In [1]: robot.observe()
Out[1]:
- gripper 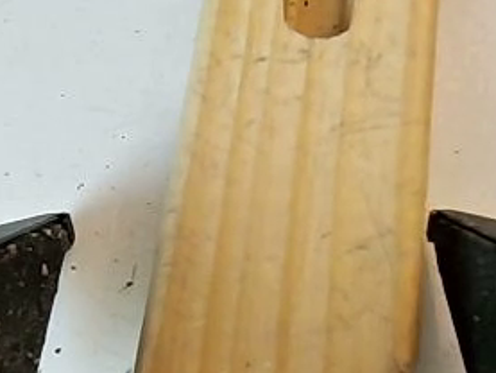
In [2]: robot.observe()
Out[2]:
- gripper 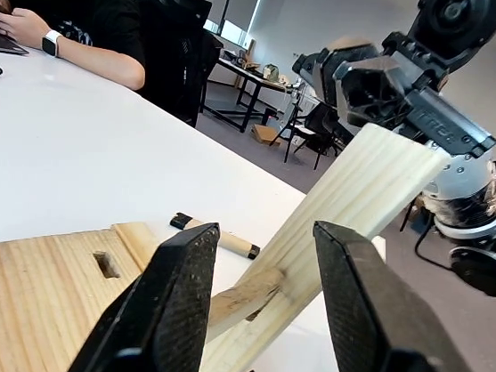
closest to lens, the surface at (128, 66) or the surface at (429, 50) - The surface at (429, 50).
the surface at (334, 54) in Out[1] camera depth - 9.9 cm.
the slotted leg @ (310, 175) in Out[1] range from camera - 9.2 cm.
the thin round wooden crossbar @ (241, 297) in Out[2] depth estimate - 11.1 cm.
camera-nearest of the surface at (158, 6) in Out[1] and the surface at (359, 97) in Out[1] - The surface at (359, 97) in Out[1].
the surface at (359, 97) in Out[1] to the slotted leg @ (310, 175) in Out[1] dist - 1.7 cm.
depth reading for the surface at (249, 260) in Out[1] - 9.0 cm.
